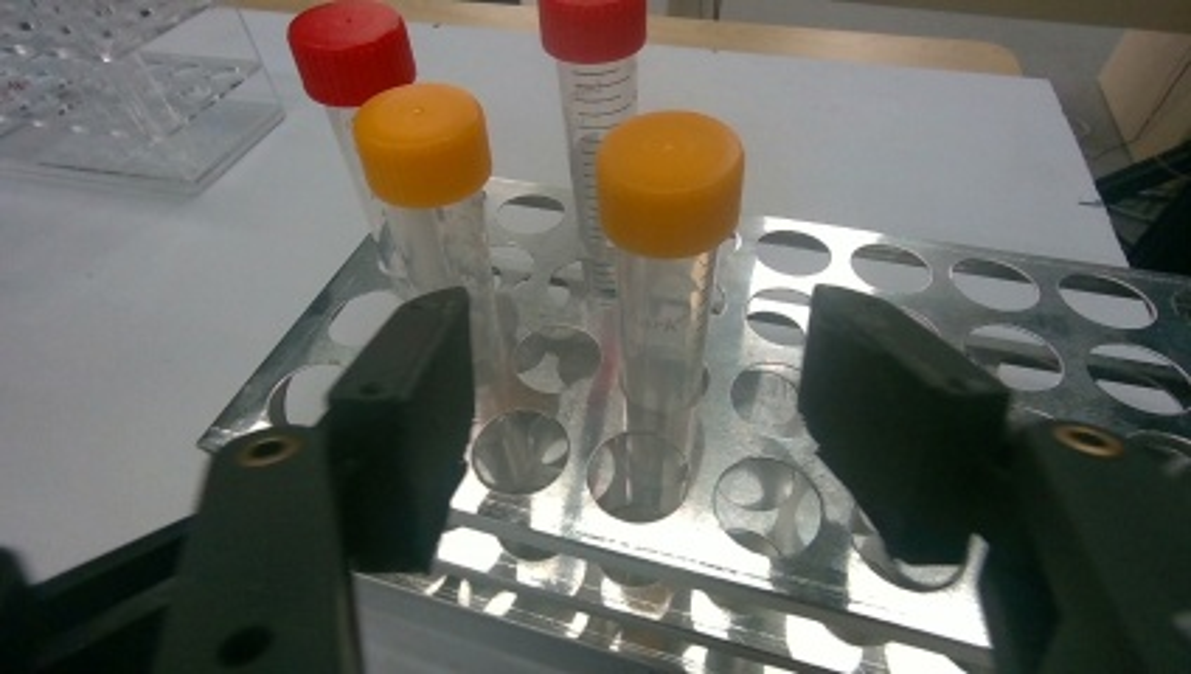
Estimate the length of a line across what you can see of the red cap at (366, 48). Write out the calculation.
Real size: about 1.9 cm
Edge pixels: (298, 66), (404, 39)
Size in pixels = sqrt((404 - 298)^2 + (66 - 39)^2) = 109 px
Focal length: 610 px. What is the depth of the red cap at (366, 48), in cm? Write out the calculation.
Distance from the camera = focal length * real size / size in pixels = 610 * 1.9 / 109 = 10.6 cm
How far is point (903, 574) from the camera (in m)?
0.10
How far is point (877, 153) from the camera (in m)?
0.31
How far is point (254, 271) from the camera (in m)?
0.27
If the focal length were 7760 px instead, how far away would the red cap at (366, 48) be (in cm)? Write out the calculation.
Distance from the camera = focal length * real size / size in pixels = 7760 * 1.9 / 109 = 135.3 cm
